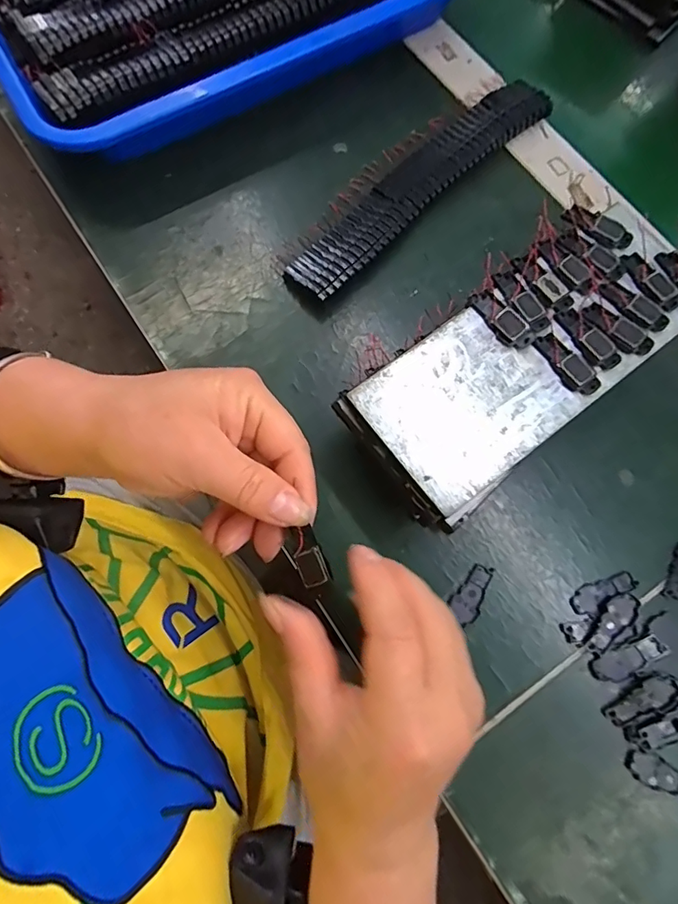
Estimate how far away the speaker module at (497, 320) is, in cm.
26.4
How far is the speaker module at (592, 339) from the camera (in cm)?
26.1
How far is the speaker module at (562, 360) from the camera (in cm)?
25.7
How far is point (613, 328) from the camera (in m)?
0.260
